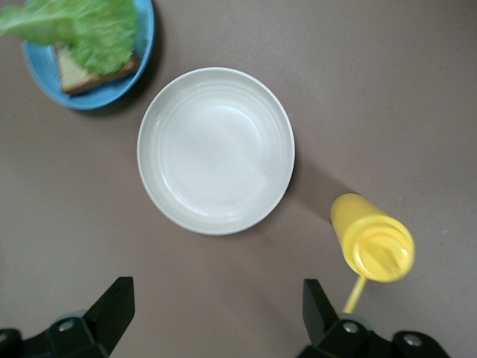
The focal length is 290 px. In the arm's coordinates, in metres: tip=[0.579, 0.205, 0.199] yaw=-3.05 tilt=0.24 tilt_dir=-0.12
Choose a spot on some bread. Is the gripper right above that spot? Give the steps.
Bread: at (77, 78)
Going straight down, the gripper lands at: (268, 217)
Gap right in the image ≈ -0.249 m
Gap up in the image ≈ 0.184 m
Image right, in the arm's axes = (cos(yaw), sin(yaw)) = (cos(-3.05), sin(-3.05)) = (-0.996, -0.091)
Image up, in the arm's axes = (-sin(yaw), cos(yaw)) = (0.091, -0.996)
Move = gap right · image right + gap up · image up = -0.249 · (-0.996, -0.091) + 0.184 · (0.091, -0.996) = (0.265, -0.161) m
New position = tip + move = (0.579, 0.205) + (0.265, -0.161) = (0.844, 0.044) m
Length of the move = √(0.265² + (-0.161)²) = 0.310 m
Lined up (within 0.02 m)? 0.310 ≥ 0.02, so no
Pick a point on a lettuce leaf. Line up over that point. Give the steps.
Lettuce leaf: at (98, 29)
Going straight down, the gripper lands at: (268, 217)
Gap right in the image ≈ -0.200 m
Gap up in the image ≈ 0.234 m
Image right, in the arm's axes = (cos(yaw), sin(yaw)) = (cos(-3.05), sin(-3.05)) = (-0.996, -0.091)
Image up, in the arm's axes = (-sin(yaw), cos(yaw)) = (0.091, -0.996)
Move = gap right · image right + gap up · image up = -0.200 · (-0.996, -0.091) + 0.234 · (0.091, -0.996) = (0.220, -0.215) m
New position = tip + move = (0.579, 0.205) + (0.220, -0.215) = (0.799, -0.010) m
Length of the move = √(0.220² + (-0.215)²) = 0.308 m
Lined up to begin with (within 0.02 m)? 0.308 ≥ 0.02, so no
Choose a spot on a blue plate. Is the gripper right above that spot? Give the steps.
Blue plate: at (40, 57)
Going straight down, the gripper lands at: (268, 217)
Gap right in the image ≈ -0.310 m
Gap up in the image ≈ 0.217 m
Image right, in the arm's axes = (cos(yaw), sin(yaw)) = (cos(-3.05), sin(-3.05)) = (-0.996, -0.091)
Image up, in the arm's axes = (-sin(yaw), cos(yaw)) = (0.091, -0.996)
Move = gap right · image right + gap up · image up = -0.310 · (-0.996, -0.091) + 0.217 · (0.091, -0.996) = (0.329, -0.188) m
New position = tip + move = (0.579, 0.205) + (0.329, -0.188) = (0.908, 0.017) m
Length of the move = √(0.329² + (-0.188)²) = 0.379 m
Lined up (within 0.02 m)? 0.379 ≥ 0.02, so no
